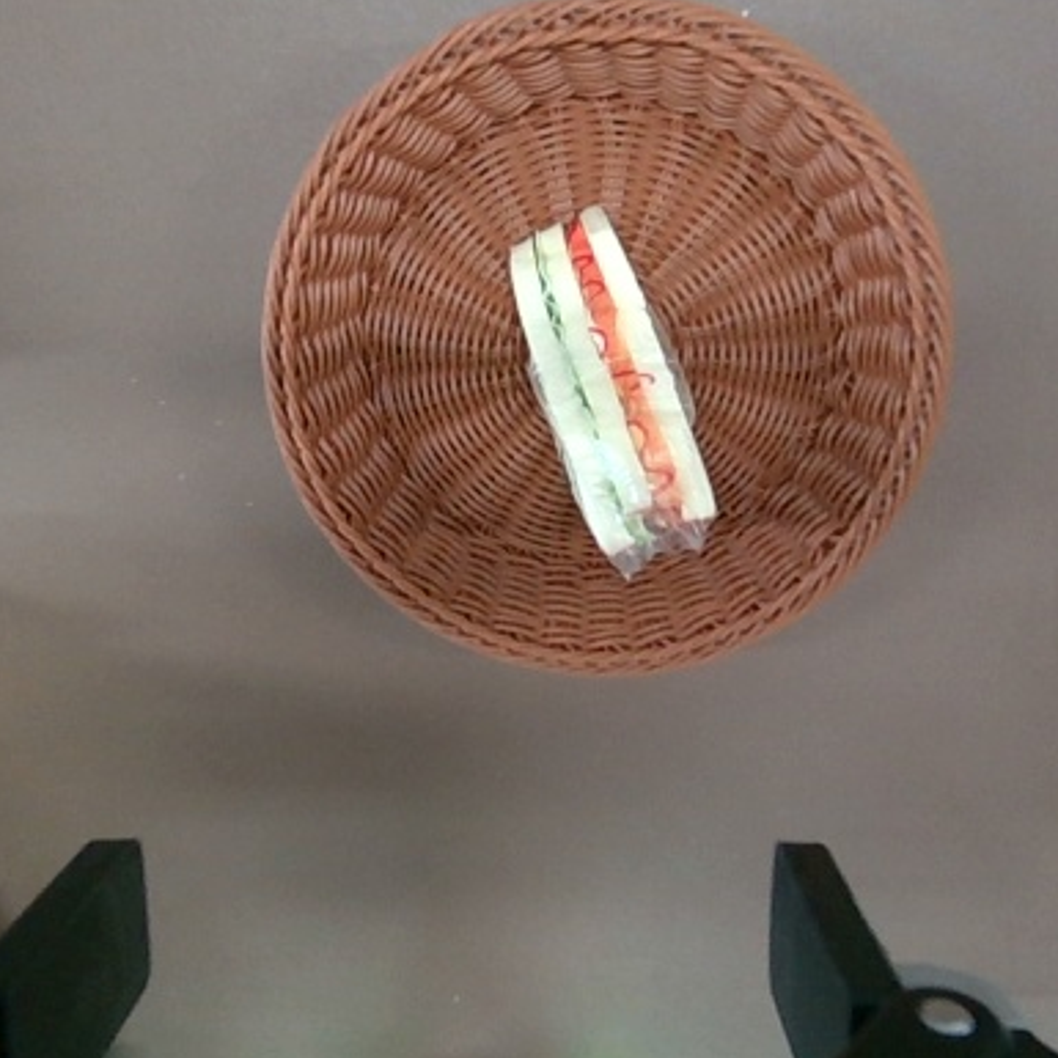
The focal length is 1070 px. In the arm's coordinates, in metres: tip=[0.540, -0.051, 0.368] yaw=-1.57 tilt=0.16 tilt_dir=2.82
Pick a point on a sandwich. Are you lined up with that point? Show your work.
Sandwich: at (614, 394)
Spot straight below the gripper: (546, 430)
Offset right in the image ≈ 0.026 m
Offset up in the image ≈ 0.016 m
Image right, in the arm's axes = (cos(yaw), sin(yaw)) = (cos(-1.57), sin(-1.57)) = (0.001, -1.000)
Image up, in the arm's axes = (-sin(yaw), cos(yaw)) = (1.000, 0.001)
Move = offset right × image right + offset up × image up = 0.026 × (0.001, -1.000) + 0.016 × (1.000, 0.001) = (0.016, -0.026) m
Target = tip + move = (0.540, -0.051) + (0.016, -0.026) = (0.556, -0.077) m
Distance to move = √(0.016² + (-0.026)²) = 0.031 m
Lined up (within 0.02 m)? 0.031 ≥ 0.02, so no
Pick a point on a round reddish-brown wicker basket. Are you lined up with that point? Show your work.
Round reddish-brown wicker basket: at (380, 394)
Spot straight below the gripper: (546, 430)
Offset right in the image ≈ -0.083 m
Offset up in the image ≈ -0.001 m
Image right, in the arm's axes = (cos(yaw), sin(yaw)) = (cos(-1.57), sin(-1.57)) = (0.001, -1.000)
Image up, in the arm's axes = (-sin(yaw), cos(yaw)) = (1.000, 0.001)
Move = offset right × image right + offset up × image up = -0.083 × (0.001, -1.000) + (-0.001) × (1.000, 0.001) = (-0.001, 0.083) m
Target = tip + move = (0.540, -0.051) + (-0.001, 0.083) = (0.539, 0.032) m
Distance to move = √((-0.001)² + 0.083²) = 0.083 m
Lined up (within 0.02 m)? 0.083 ≥ 0.02, so no
